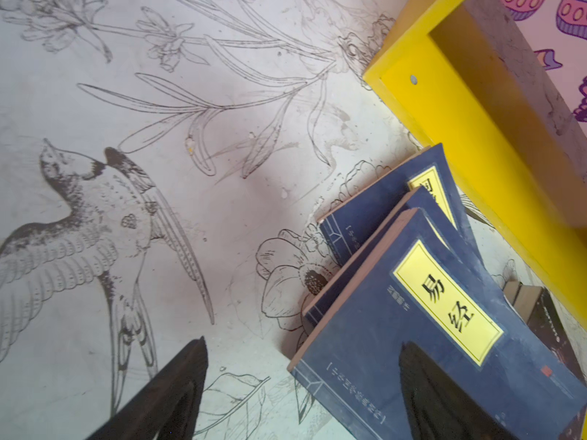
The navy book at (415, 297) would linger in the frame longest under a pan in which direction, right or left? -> Right.
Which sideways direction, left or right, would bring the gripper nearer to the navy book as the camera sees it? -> Right.
